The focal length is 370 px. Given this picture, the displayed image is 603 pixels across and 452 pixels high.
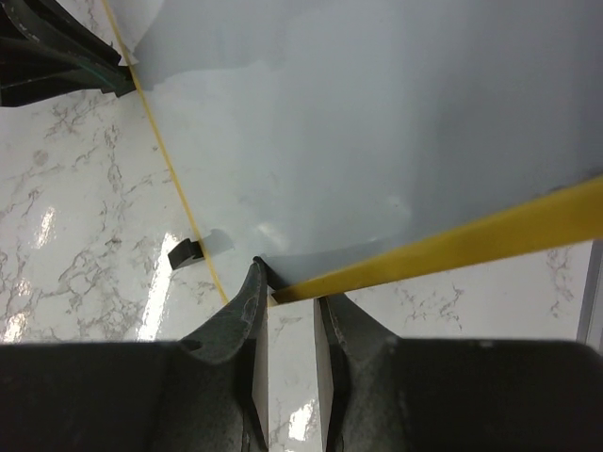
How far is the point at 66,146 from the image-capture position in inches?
11.75

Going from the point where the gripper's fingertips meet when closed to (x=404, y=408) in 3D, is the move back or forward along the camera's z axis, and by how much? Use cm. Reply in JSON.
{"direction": "back", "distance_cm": 11.0}

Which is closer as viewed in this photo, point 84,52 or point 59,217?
point 84,52

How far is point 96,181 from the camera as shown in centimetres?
29.4

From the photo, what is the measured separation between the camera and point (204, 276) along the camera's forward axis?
0.28 metres

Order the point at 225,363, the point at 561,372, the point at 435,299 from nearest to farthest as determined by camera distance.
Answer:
1. the point at 561,372
2. the point at 225,363
3. the point at 435,299

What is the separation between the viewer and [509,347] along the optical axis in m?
0.03

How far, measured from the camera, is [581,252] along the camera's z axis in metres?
0.27

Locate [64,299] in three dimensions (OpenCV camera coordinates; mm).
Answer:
(-185, 57, 286)

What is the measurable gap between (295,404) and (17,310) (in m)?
0.23

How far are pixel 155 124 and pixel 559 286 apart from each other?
12.88 inches

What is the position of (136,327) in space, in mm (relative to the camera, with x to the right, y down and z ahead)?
(-126, 77, 281)

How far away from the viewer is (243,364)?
0.08m

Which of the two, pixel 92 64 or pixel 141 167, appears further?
pixel 141 167

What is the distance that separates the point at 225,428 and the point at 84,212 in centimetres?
28.3

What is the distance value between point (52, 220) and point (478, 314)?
33.8cm

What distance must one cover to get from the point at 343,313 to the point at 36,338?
29.5 cm

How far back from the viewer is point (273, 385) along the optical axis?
0.889 ft

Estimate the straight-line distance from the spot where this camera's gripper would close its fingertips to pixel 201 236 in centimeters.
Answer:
14.5

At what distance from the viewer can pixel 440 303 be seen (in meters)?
0.27

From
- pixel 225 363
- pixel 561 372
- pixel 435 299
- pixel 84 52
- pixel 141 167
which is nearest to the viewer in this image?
pixel 561 372

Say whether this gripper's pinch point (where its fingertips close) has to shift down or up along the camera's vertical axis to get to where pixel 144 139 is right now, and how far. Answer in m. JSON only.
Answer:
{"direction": "up", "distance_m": 0.091}

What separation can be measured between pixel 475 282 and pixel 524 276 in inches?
1.41

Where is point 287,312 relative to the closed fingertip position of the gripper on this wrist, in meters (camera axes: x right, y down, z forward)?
(-0.007, 0.043, 0.126)

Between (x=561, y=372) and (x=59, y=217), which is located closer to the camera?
(x=561, y=372)

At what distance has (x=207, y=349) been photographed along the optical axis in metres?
0.07

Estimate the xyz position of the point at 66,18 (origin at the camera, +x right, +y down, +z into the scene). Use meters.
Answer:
(-0.142, -0.127, 0.222)
